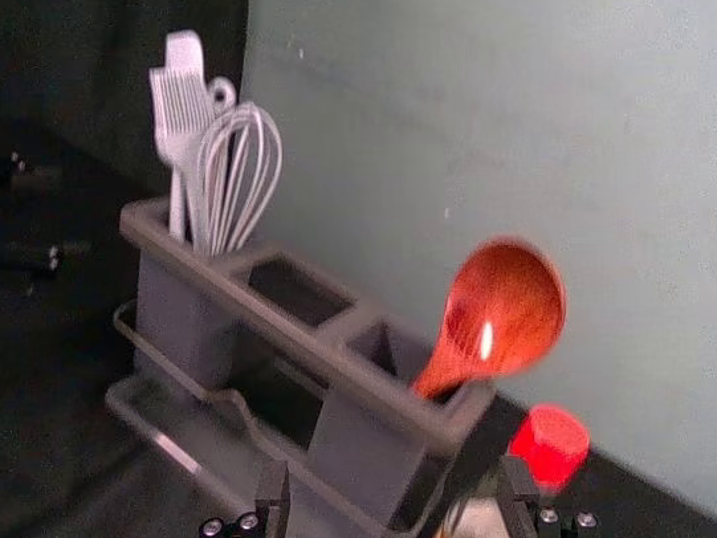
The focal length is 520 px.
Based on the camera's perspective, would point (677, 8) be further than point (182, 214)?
Yes

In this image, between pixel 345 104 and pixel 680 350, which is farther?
pixel 345 104

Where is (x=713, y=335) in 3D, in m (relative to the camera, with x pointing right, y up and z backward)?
(0.471, -0.089, -0.683)

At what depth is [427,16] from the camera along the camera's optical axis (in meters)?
0.738

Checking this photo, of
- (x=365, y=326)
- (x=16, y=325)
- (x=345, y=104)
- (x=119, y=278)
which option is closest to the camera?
(x=365, y=326)

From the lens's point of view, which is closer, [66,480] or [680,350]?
[66,480]

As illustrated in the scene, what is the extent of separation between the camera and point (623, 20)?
62.8 cm

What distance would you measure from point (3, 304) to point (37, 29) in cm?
48.4

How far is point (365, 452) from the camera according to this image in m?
0.268

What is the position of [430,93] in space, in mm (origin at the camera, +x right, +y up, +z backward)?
(105, 257, -771)

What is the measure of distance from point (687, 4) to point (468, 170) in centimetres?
31.8

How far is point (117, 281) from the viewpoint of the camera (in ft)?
1.662

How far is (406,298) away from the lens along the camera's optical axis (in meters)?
0.904

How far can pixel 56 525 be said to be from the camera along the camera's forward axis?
304mm

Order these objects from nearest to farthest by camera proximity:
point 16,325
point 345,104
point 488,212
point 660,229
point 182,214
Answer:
point 182,214 → point 16,325 → point 660,229 → point 488,212 → point 345,104

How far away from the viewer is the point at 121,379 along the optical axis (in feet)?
1.327

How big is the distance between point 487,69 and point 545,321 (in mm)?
567

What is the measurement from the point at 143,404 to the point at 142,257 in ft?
0.416

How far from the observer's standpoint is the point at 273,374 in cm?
46.0

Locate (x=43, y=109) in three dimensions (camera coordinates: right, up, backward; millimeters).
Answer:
(-474, 240, -785)

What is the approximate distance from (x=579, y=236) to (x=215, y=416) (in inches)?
22.03

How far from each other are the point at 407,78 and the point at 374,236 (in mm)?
258

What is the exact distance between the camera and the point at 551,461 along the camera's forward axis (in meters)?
0.227
